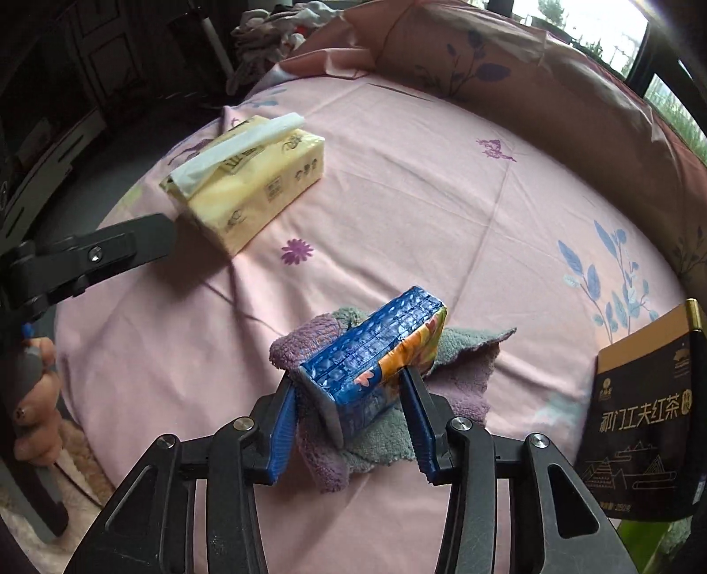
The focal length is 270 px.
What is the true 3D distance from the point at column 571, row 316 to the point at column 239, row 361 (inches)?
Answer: 10.8 inches
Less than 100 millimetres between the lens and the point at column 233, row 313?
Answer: No
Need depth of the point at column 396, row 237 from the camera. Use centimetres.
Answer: 21.3 centimetres
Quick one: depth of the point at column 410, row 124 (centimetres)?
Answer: 28.3 centimetres
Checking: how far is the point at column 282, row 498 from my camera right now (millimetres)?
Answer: 132 millimetres
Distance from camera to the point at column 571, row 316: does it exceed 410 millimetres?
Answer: No
